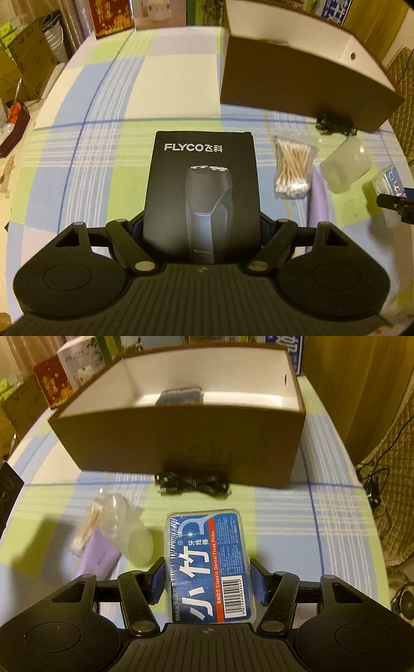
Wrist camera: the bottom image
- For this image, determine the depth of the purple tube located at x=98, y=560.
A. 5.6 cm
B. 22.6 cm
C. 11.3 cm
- B
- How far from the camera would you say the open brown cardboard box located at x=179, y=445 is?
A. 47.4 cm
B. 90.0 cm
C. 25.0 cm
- C
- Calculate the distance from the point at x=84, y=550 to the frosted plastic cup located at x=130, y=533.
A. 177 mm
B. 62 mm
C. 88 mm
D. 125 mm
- C
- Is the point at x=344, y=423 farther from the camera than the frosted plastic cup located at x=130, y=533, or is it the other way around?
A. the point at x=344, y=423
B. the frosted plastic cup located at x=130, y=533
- A
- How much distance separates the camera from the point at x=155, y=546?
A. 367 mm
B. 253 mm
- B
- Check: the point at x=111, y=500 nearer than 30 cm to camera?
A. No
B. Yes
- B
